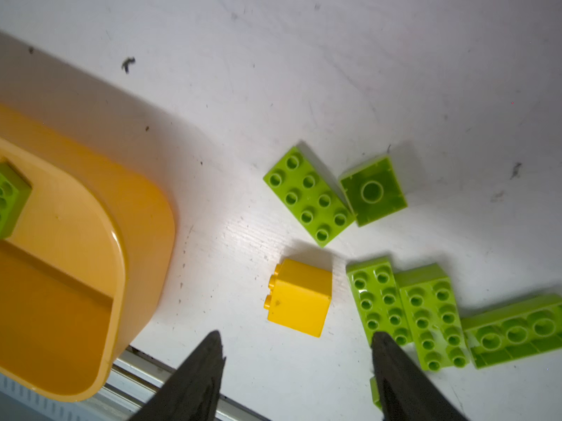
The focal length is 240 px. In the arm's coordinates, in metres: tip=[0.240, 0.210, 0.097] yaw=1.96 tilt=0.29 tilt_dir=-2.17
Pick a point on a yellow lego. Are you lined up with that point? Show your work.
Yellow lego: at (301, 284)
Spot straight below the gripper: (310, 251)
Gap right in the picture ≈ -0.004 m
Gap up in the picture ≈ -0.010 m
Picture right, in the arm's axes = (cos(yaw), sin(yaw)) = (cos(1.96), sin(1.96)) = (-0.379, 0.925)
Picture up, in the arm's axes = (-sin(yaw), cos(yaw)) = (-0.925, -0.379)
Move = gap right · picture right + gap up · picture up = -0.004 · (-0.379, 0.925) + (-0.010) · (-0.925, -0.379) = (0.011, 0.000) m
Goal = tip + move = (0.240, 0.210) + (0.011, 0.000) = (0.251, 0.210) m
Length of the move = √(0.011² + 0.000²) = 0.011 m
Lined up (within 0.02 m)? 0.011 < 0.02, so yes
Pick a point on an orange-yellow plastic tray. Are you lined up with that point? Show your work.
Orange-yellow plastic tray: at (57, 291)
Spot straight below the gripper: (310, 251)
Gap right in the picture ≈ -0.231 m
Gap up in the picture ≈ -0.048 m
Picture right, in the arm's axes = (cos(yaw), sin(yaw)) = (cos(1.96), sin(1.96)) = (-0.379, 0.925)
Picture up, in the arm's axes = (-sin(yaw), cos(yaw)) = (-0.925, -0.379)
Move = gap right · picture right + gap up · picture up = -0.231 · (-0.379, 0.925) + (-0.048) · (-0.925, -0.379) = (0.132, -0.195) m
Goal = tip + move = (0.240, 0.210) + (0.132, -0.195) = (0.372, 0.015) m
Length of the move = √(0.132² + (-0.195)²) = 0.235 m
Lined up (within 0.02 m)? 0.235 ≥ 0.02, so no
